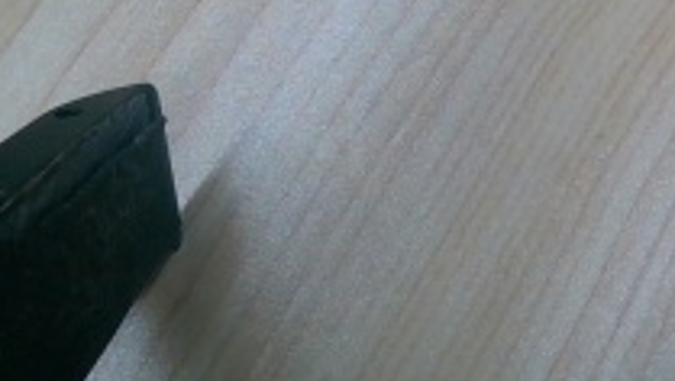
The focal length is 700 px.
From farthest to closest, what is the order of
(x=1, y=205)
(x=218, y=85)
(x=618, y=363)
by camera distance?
(x=218, y=85) → (x=618, y=363) → (x=1, y=205)

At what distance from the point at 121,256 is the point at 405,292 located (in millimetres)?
35

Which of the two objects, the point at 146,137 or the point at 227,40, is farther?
the point at 227,40

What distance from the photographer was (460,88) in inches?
3.99

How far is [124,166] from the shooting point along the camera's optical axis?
80 mm

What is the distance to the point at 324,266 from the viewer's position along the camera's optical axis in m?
0.097

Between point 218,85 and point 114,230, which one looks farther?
point 218,85

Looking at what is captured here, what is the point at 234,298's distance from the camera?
0.098 meters

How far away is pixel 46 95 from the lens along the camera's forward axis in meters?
0.112

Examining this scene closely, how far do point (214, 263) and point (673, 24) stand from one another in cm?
7.5

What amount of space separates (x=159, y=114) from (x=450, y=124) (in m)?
0.039

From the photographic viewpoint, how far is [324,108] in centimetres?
10.4

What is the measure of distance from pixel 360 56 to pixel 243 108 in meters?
0.019

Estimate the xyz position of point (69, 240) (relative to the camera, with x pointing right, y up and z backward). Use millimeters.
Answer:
(-24, -4, -71)

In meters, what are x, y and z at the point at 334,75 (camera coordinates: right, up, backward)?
(0.000, 0.017, -0.105)

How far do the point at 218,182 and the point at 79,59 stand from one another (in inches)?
1.20

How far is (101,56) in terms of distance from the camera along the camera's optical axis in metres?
0.112

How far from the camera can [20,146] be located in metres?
0.074

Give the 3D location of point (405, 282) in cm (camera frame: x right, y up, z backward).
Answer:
(0.9, -1.2, -9.4)

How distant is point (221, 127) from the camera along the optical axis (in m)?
0.106

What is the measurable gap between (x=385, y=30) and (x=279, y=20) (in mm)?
17

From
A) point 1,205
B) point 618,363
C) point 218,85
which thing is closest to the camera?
point 1,205

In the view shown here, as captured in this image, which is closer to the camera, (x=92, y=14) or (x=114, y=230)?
(x=114, y=230)
